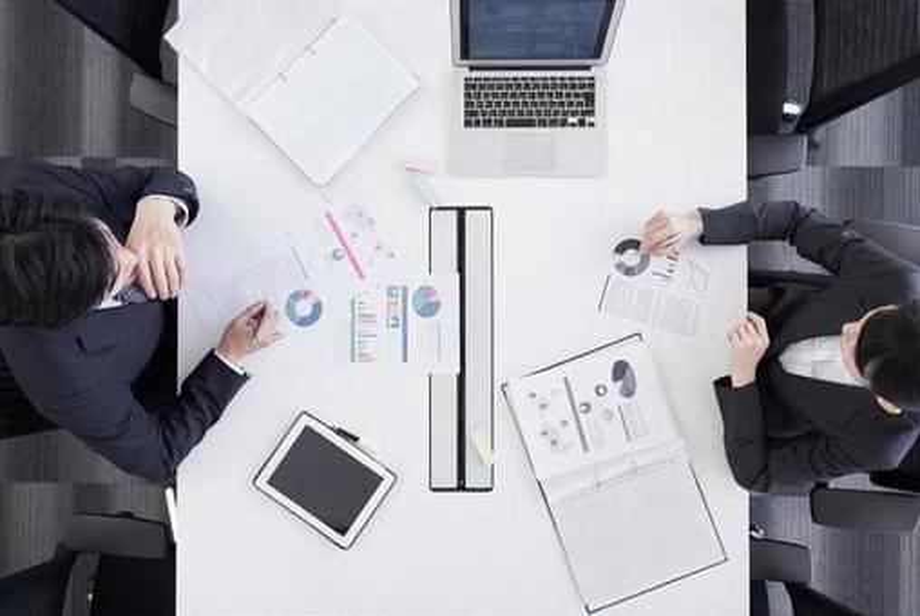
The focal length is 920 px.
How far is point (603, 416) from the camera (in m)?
1.542
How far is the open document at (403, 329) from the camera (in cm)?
154.8
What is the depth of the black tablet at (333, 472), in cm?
152.8
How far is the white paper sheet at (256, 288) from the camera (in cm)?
154.6
